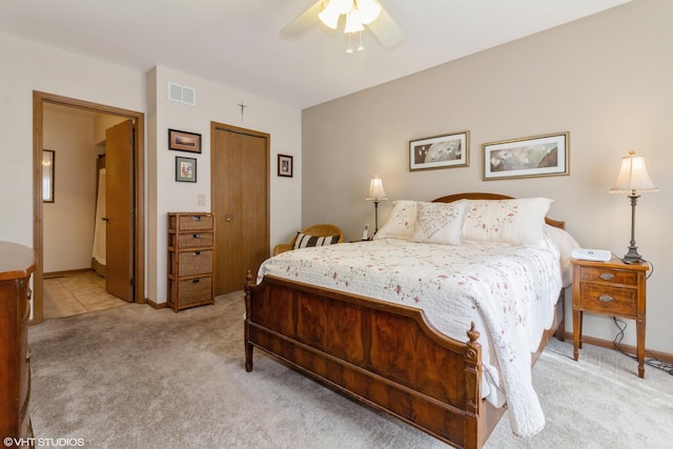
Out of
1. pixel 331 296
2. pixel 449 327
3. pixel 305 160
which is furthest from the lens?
pixel 305 160

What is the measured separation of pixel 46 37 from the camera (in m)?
2.92

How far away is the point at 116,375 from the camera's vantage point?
6.91 feet

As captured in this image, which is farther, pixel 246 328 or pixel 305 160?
pixel 305 160

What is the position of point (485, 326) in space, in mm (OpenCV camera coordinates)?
(573, 393, 1243)

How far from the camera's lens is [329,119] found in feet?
15.0

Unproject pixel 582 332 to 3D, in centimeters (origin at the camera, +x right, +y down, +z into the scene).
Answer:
(203, 89, 266)

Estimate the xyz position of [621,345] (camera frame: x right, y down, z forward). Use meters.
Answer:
(2.21, 0.94, 2.50)

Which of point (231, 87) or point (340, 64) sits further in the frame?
point (231, 87)

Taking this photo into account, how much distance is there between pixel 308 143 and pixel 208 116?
1485mm

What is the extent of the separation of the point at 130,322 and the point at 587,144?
4.35m

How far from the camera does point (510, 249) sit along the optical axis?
2238 mm

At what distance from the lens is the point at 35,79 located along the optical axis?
302 centimetres

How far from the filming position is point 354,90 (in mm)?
4184

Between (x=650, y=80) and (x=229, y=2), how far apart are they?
10.3 ft

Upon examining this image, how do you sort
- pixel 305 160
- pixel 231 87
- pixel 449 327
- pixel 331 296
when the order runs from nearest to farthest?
1. pixel 449 327
2. pixel 331 296
3. pixel 231 87
4. pixel 305 160

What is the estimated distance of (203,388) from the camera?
1967mm

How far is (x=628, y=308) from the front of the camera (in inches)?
83.8

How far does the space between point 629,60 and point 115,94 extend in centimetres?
471

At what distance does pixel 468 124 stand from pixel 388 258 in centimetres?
210

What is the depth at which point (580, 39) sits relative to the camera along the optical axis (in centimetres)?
262

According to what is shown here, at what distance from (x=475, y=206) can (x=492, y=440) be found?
1.83m

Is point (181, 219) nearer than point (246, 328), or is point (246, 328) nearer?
point (246, 328)
